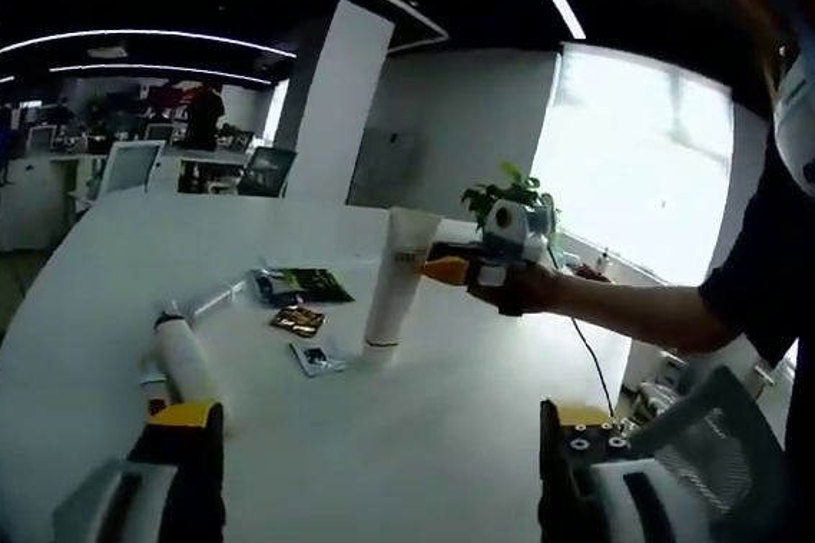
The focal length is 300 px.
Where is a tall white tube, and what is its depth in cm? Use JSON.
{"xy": [413, 228], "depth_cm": 29.7}
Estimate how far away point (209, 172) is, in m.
2.553
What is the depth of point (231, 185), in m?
2.112
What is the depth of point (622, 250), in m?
1.845
